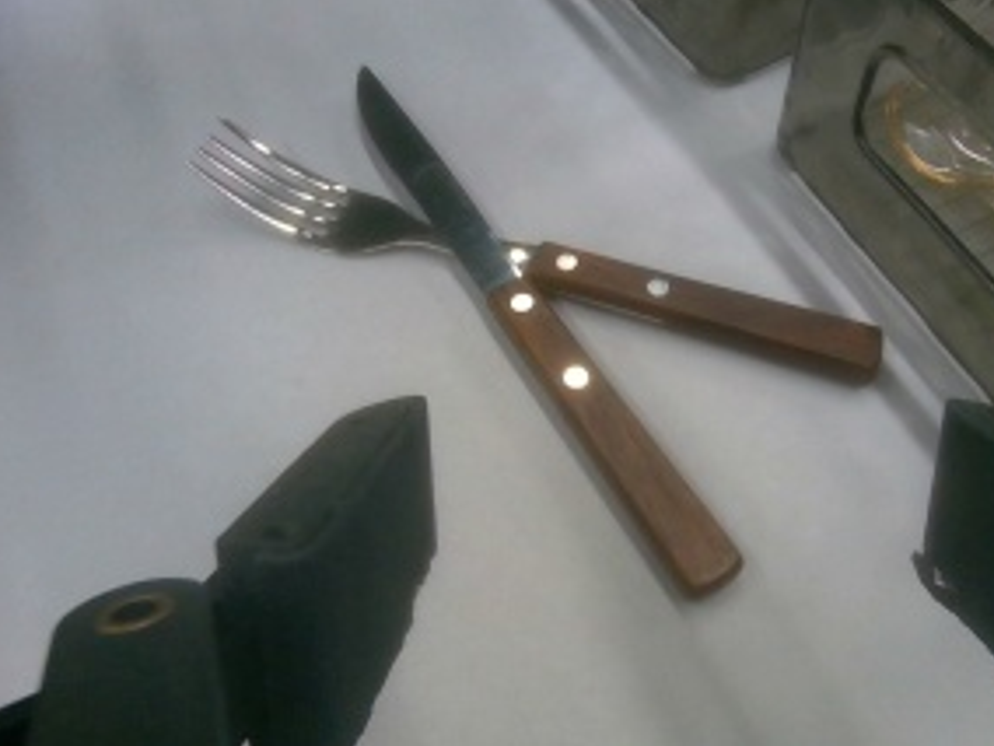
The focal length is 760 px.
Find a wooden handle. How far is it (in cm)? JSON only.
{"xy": [680, 530], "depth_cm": 17.5}
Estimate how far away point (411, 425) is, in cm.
9.2
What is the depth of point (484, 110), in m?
0.256
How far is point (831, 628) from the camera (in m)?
0.173
